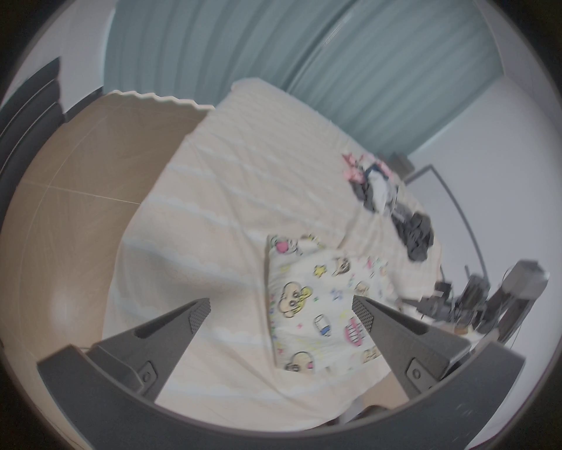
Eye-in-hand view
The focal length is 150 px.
**So how far away from us is the point at <151, 262> in this picture?**
About 15 centimeters.

**Estimate, in the real 3D scene, the distance from the point at <214, 99> to the point at <241, 241>.**
About 143 centimeters.

**Need the farther of the point at <241, 241> and the point at <171, 133> from the camera.**
The point at <171, 133>.

**Distance from camera to the point at <326, 120> minus distance to the point at <327, 286>: what is it?**
About 75 centimeters.

**Estimate how far the point at <326, 120> lies from the point at <151, 262> in the physical scene.**
About 127 centimeters.

**Depth estimate for the point at <155, 279>, please.**
About 15 centimeters.

**The point at <214, 99> — depth?**
About 100 centimeters.

**What is the distance between the point at <327, 286> and the point at <155, 279>, measured point to point?**
About 24 centimeters.

